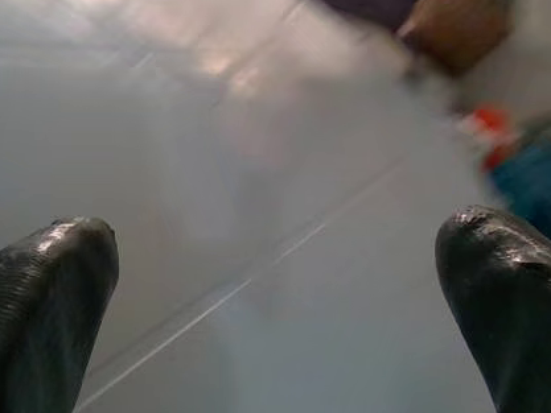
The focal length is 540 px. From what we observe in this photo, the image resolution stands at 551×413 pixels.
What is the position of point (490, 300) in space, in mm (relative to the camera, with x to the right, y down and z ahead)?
(32, 14, 82)

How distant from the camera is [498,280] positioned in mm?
80

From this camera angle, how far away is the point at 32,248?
0.243 feet

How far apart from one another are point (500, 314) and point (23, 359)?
66 millimetres

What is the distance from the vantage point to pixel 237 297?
17.4 centimetres

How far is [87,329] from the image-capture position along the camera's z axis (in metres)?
0.083

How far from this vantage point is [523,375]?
0.075 m

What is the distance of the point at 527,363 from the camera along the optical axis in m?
0.074

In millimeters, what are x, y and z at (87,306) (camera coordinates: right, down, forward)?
(-30, 16, 83)

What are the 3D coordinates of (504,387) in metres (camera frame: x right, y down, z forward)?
(0.033, 0.026, 0.079)

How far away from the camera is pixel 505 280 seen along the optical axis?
0.079m

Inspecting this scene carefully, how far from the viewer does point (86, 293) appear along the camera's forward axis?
0.271 feet

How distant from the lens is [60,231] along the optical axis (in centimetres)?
8.2
